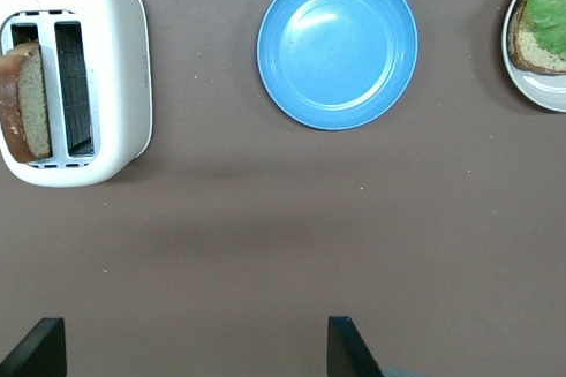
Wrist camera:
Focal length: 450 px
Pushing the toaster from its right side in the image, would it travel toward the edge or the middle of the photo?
The edge.

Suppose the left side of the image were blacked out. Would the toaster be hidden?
Yes.

